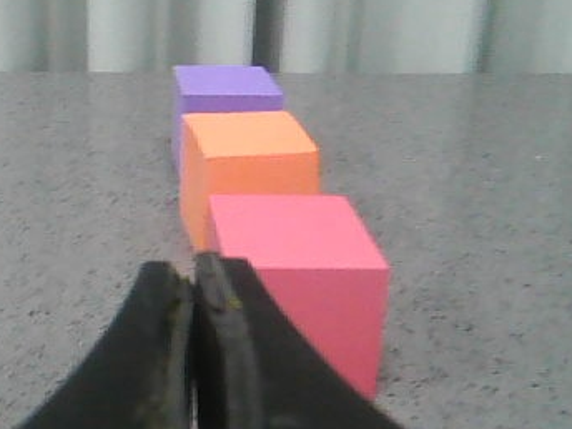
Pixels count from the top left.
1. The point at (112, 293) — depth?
37.7 centimetres
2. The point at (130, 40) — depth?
67.7 centimetres
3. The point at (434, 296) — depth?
40.5 centimetres
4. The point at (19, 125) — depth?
55.2 centimetres
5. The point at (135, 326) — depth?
9.8 centimetres
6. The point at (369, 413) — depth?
8.1 centimetres
